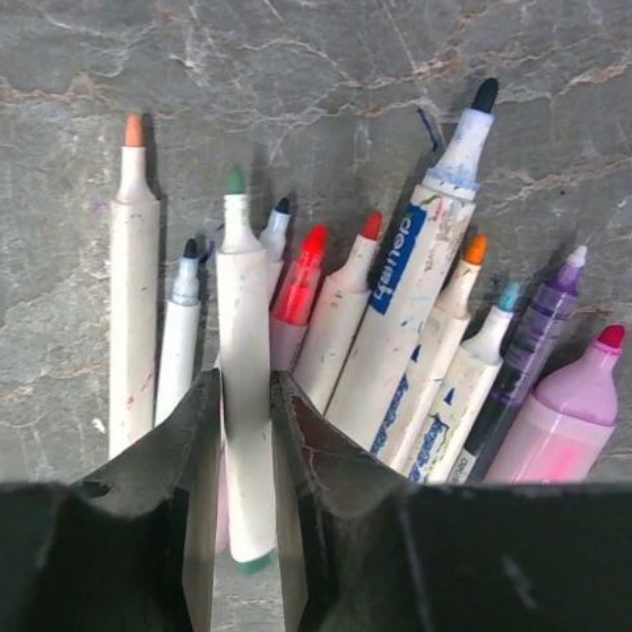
Question: Is the blue cap @ column 508, row 296 to your left, gripper-wise? Answer yes or no.
Answer: No.

Question: How far ahead along the tool axis is the blue cap @ column 508, row 296 from the TCP, in mm?
Answer: The forward offset of the blue cap @ column 508, row 296 from the gripper's fingertips along the gripper's pointing direction is 15 millimeters.

